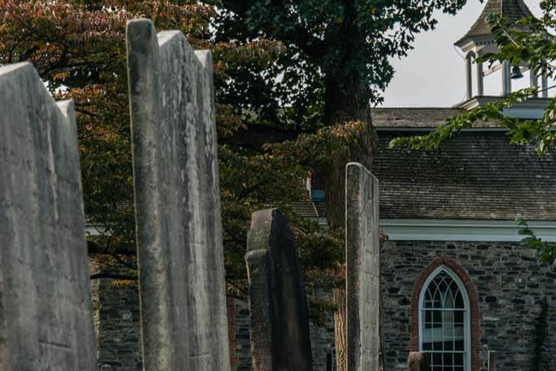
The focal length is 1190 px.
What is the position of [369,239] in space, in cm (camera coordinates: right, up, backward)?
(66, -39, -864)

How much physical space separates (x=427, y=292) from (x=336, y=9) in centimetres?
1150

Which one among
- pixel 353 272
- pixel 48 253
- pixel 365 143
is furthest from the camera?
pixel 365 143

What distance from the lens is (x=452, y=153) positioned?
30649 millimetres

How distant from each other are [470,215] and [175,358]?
2351 cm

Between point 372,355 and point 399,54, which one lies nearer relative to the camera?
point 372,355

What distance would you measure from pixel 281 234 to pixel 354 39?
42.9 feet

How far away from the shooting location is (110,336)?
2760 centimetres

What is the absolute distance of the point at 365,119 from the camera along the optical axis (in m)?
20.6

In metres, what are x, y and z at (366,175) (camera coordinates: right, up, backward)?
(0.63, 0.07, -8.54)

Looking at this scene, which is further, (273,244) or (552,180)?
(552,180)

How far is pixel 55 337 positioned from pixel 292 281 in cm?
240

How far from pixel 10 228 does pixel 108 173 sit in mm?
10324

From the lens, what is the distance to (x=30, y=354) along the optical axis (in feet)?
13.7

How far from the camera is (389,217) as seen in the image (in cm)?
2799

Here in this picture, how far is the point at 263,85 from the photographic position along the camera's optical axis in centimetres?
2077

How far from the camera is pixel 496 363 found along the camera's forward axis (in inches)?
1101

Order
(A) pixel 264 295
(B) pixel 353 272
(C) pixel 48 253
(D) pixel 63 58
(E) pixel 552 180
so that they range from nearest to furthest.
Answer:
(C) pixel 48 253, (A) pixel 264 295, (B) pixel 353 272, (D) pixel 63 58, (E) pixel 552 180

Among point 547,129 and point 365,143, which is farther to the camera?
point 365,143

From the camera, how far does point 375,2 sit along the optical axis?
60.9 feet

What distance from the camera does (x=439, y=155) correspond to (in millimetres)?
30112

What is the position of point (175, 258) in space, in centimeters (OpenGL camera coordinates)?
(-46, -32, -533)

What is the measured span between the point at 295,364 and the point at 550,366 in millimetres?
22347
